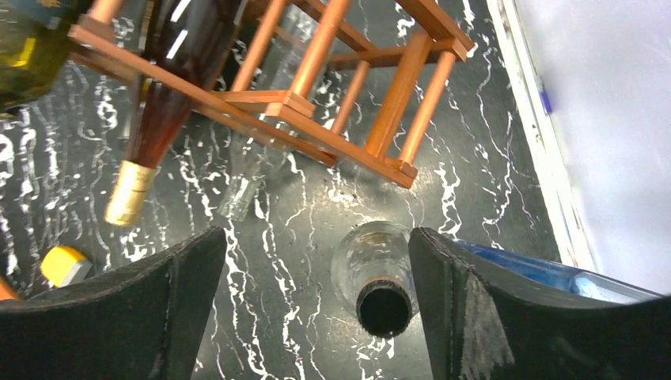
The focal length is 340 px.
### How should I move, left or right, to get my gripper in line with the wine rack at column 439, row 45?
Right.

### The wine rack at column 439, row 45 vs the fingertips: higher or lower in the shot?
Higher.

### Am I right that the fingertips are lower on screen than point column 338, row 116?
Yes.

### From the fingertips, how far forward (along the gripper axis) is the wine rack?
Approximately 183mm.

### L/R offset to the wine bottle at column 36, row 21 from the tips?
Left by 200mm.

